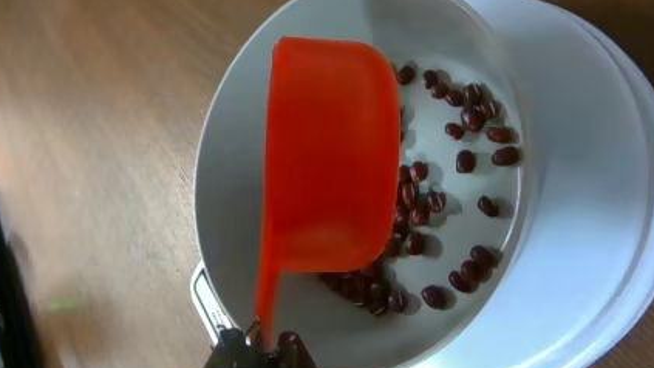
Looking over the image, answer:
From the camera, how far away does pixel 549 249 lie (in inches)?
6.14

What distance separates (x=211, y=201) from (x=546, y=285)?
115 millimetres

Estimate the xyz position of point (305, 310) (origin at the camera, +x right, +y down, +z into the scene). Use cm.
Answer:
(-0.8, 4.5, 18.0)

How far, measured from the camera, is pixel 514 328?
0.528 feet

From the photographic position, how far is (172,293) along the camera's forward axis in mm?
326

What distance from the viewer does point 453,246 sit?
17.0cm

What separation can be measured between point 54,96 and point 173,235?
10.41 inches

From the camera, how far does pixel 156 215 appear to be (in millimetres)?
349

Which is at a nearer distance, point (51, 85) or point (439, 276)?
point (439, 276)

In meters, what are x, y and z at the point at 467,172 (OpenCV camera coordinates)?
(0.045, -0.004, 0.170)

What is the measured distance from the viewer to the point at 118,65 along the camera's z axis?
412 millimetres

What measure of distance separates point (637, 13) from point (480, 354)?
13.1cm

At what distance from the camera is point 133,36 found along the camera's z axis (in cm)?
40.1

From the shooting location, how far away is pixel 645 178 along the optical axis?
0.15m

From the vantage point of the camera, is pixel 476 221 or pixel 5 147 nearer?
pixel 476 221

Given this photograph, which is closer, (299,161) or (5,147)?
(299,161)

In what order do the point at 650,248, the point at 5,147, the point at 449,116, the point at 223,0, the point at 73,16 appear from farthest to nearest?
the point at 5,147 > the point at 73,16 > the point at 223,0 > the point at 449,116 > the point at 650,248

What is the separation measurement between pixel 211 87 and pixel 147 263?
133mm

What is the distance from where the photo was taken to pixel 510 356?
0.533ft

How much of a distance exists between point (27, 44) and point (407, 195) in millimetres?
566

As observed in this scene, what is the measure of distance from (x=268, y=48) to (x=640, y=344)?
158 mm

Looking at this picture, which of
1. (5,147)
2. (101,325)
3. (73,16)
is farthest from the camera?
(5,147)

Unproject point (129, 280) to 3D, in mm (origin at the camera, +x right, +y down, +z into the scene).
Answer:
(-148, 72, 361)
